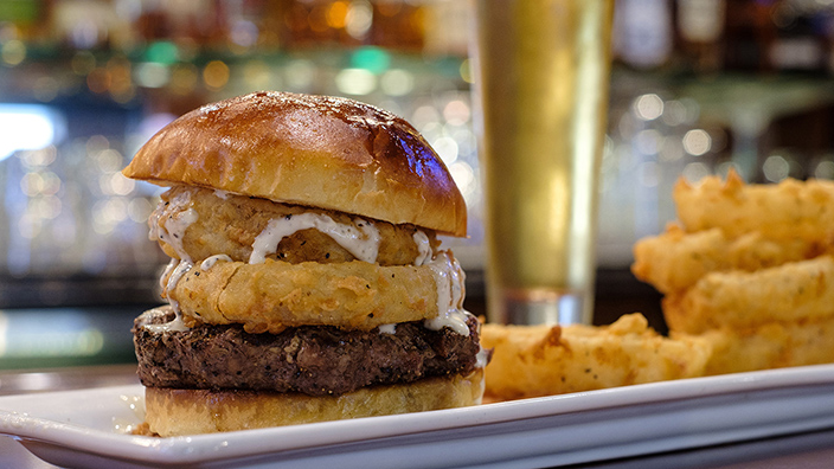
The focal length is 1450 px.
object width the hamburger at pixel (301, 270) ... 4.4 inches
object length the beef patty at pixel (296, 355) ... 4.2 inches
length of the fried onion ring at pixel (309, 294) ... 3.6 inches
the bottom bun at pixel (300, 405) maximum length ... 4.2 inches
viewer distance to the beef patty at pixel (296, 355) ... 17.7 inches
